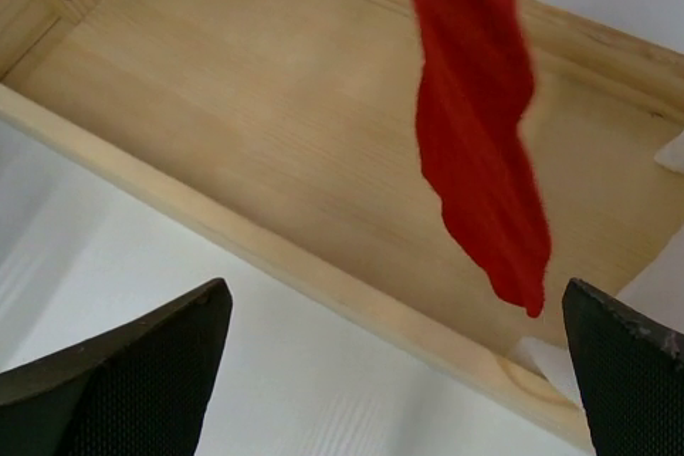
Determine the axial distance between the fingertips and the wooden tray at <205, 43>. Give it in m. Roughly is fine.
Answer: 0.30
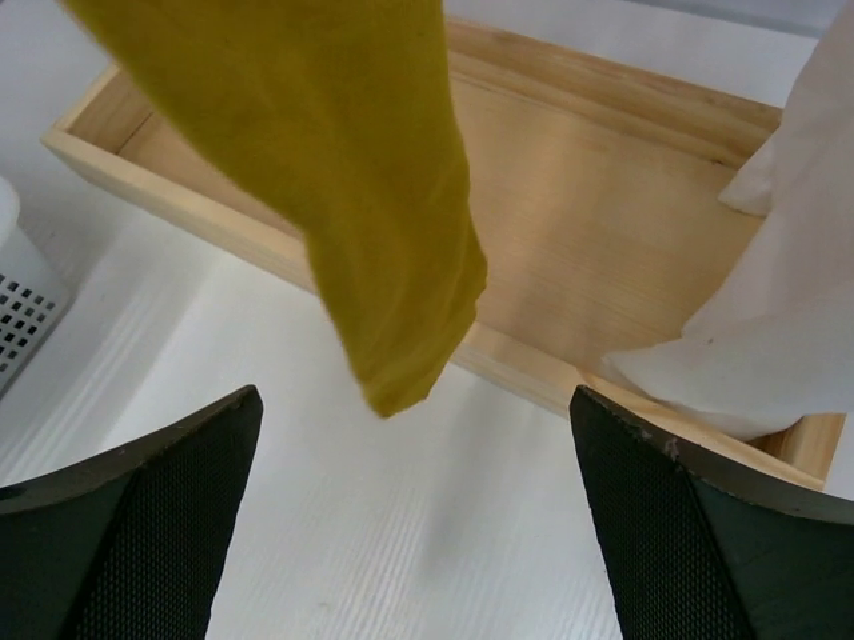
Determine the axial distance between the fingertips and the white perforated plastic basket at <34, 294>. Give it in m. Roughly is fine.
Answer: 0.17
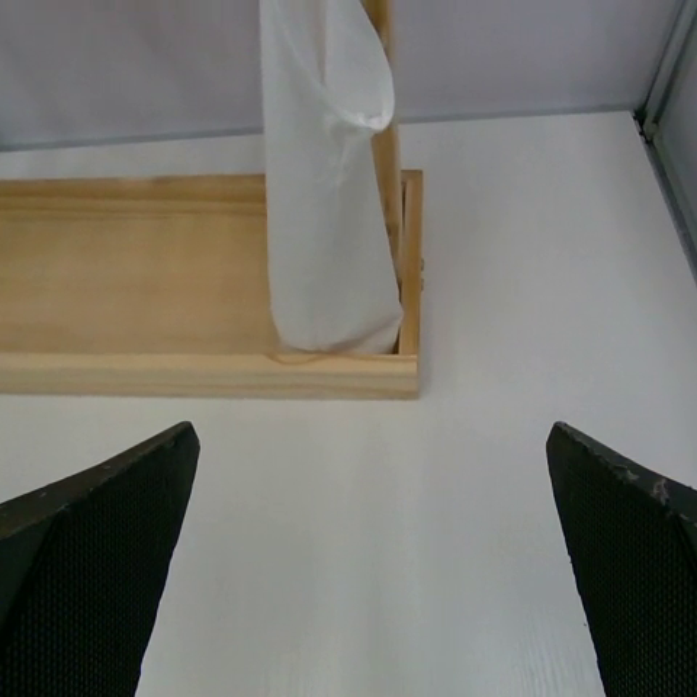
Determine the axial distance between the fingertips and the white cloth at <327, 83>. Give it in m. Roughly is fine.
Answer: 0.16
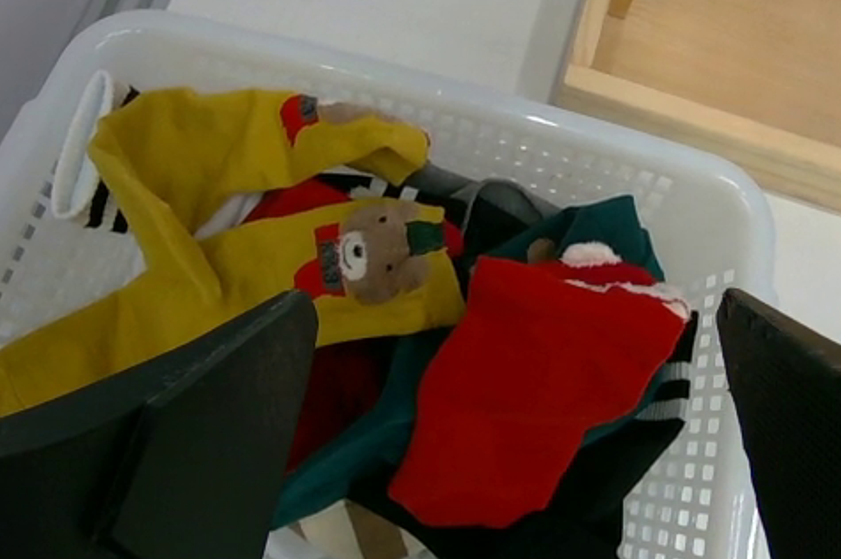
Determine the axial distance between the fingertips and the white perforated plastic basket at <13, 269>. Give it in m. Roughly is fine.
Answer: 0.09
